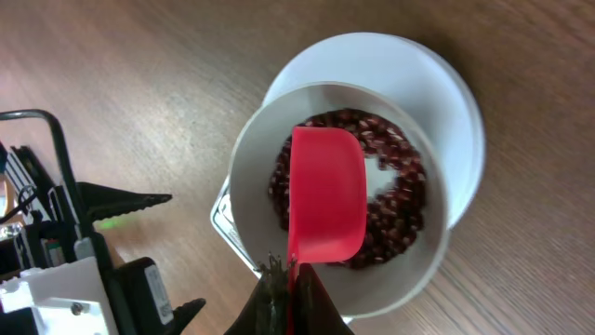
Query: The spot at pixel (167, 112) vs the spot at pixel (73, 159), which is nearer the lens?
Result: the spot at pixel (167, 112)
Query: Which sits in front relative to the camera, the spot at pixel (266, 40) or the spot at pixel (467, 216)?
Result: the spot at pixel (467, 216)
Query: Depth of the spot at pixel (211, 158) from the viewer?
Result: about 0.303 meters
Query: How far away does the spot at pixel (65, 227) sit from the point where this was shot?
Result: about 0.183 meters
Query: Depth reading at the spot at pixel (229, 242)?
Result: about 0.283 meters
